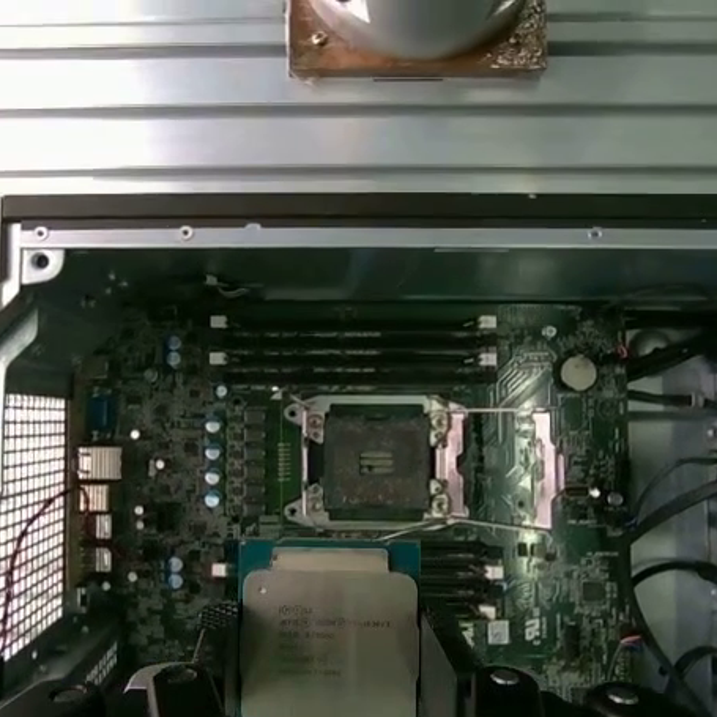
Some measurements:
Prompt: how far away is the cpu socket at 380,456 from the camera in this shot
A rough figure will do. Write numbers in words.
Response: thirty-five centimetres

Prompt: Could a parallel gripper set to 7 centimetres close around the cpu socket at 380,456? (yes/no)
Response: no

